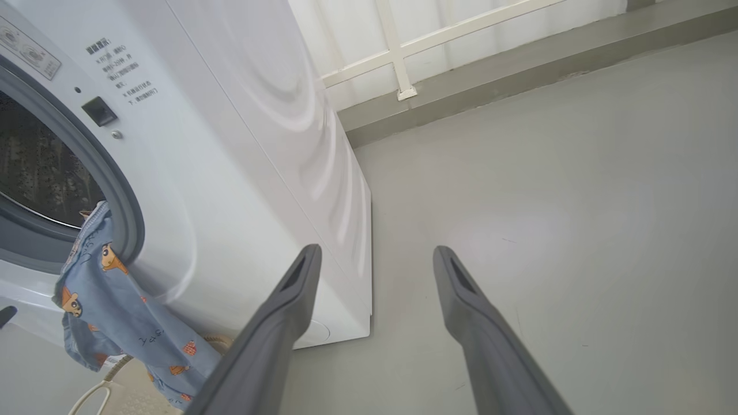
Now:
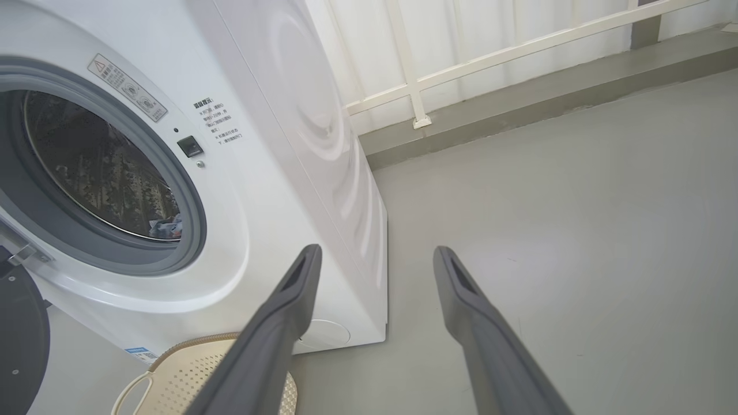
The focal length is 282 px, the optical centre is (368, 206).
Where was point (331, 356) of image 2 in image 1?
[310, 353]
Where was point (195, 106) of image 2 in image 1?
[88, 51]
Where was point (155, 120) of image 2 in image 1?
[49, 77]
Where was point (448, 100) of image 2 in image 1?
[434, 69]
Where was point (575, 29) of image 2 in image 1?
out of view
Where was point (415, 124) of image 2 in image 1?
[399, 96]
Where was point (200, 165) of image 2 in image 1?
[117, 136]
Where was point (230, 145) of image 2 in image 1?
[145, 104]
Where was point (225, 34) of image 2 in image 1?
out of view
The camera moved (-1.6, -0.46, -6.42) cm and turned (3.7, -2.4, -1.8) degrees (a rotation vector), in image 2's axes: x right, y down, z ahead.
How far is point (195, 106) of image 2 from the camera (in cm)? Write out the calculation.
Same point in image 1: (88, 51)
Lens distortion: too large to triangulate
Estimated depth ≈ 25.3 cm
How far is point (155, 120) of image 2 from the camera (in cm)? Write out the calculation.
Same point in image 1: (49, 77)
Lens distortion: too large to triangulate
Estimated depth ≈ 28.0 cm
